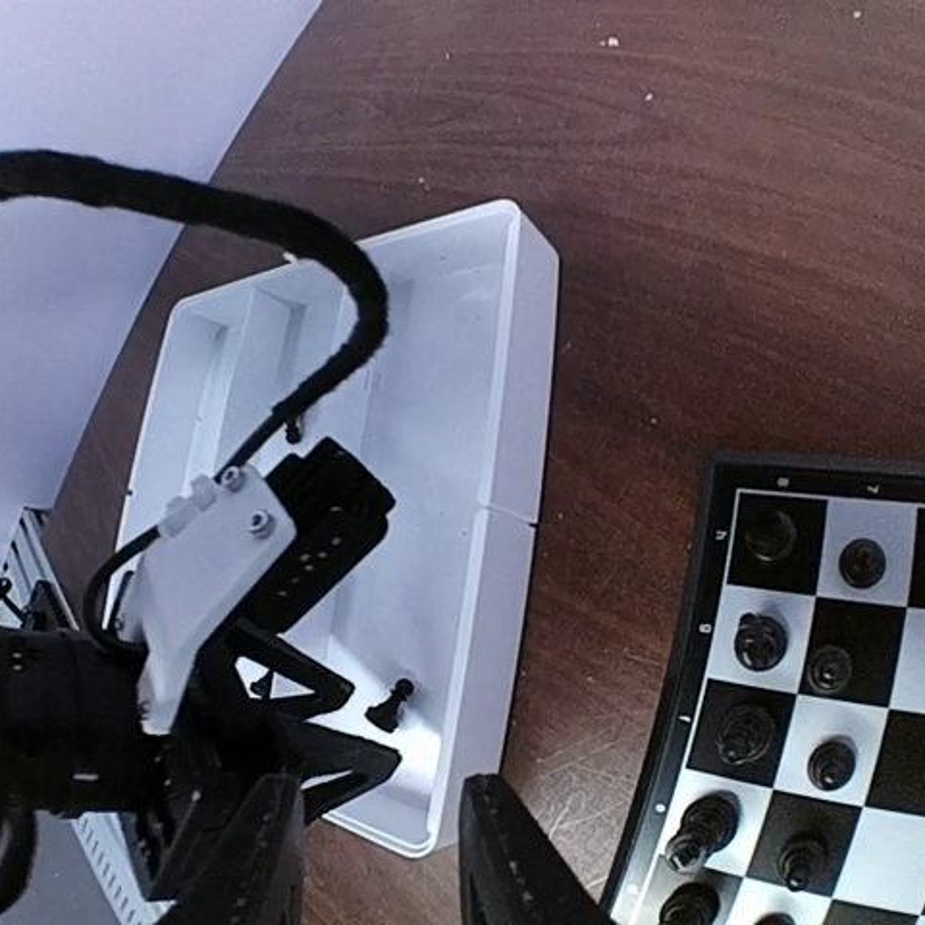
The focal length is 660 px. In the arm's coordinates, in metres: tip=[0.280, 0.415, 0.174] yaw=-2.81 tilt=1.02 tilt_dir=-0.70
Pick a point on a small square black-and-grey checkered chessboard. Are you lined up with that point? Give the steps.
Small square black-and-grey checkered chessboard: at (914, 509)
Where the gripper would land if it went straight down: (655, 741)
Offset right in the image ≈ 0.100 m
Offset up in the image ≈ 0.057 m
Image right, in the arm's axes = (cos(yaw), sin(yaw)) = (cos(-2.81), sin(-2.81)) = (-0.946, -0.326)
Image up, in the arm's axes = (-sin(yaw), cos(yaw)) = (0.326, -0.946)
Move = offset right × image right + offset up × image up = 0.100 × (-0.946, -0.326) + 0.057 × (0.326, -0.946) = (-0.076, -0.087) m
Target = tip + move = (0.280, 0.415) + (-0.076, -0.087) = (0.204, 0.328) m
Distance to move = √((-0.076)² + (-0.087)²) = 0.116 m
Lined up (within 0.02 m)? 0.116 ≥ 0.02, so no
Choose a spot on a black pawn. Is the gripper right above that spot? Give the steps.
Black pawn: at (384, 713)
Where the gripper would land if it went straight down: (655, 741)
Offset right in the image ≈ -0.120 m
Offset up in the image ≈ 0.017 m
Image right, in the arm's axes = (cos(yaw), sin(yaw)) = (cos(-2.81), sin(-2.81)) = (-0.946, -0.326)
Image up, in the arm's axes = (-sin(yaw), cos(yaw)) = (0.326, -0.946)
Move = offset right × image right + offset up × image up = -0.120 × (-0.946, -0.326) + 0.017 × (0.326, -0.946) = (0.119, 0.023) m
Target = tip + move = (0.280, 0.415) + (0.119, 0.023) = (0.399, 0.438) m
Distance to move = √(0.119² + 0.023²) = 0.121 m
Lined up (within 0.02 m)? 0.121 ≥ 0.02, so no
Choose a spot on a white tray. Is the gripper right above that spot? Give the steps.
White tray: at (444, 415)
Where the gripper would land if it went straight down: (655, 741)
Offset right in the image ≈ -0.083 m
Offset up in the image ≈ 0.151 m
Image right, in the arm's axes = (cos(yaw), sin(yaw)) = (cos(-2.81), sin(-2.81)) = (-0.946, -0.326)
Image up, in the arm's axes = (-sin(yaw), cos(yaw)) = (0.326, -0.946)
Move = offset right × image right + offset up × image up = -0.083 × (-0.946, -0.326) + 0.151 × (0.326, -0.946) = (0.128, -0.116) m
Target = tip + move = (0.280, 0.415) + (0.128, -0.116) = (0.408, 0.299) m
Distance to move = √(0.128² + (-0.116)²) = 0.173 m
Lined up (within 0.02 m)? 0.173 ≥ 0.02, so no
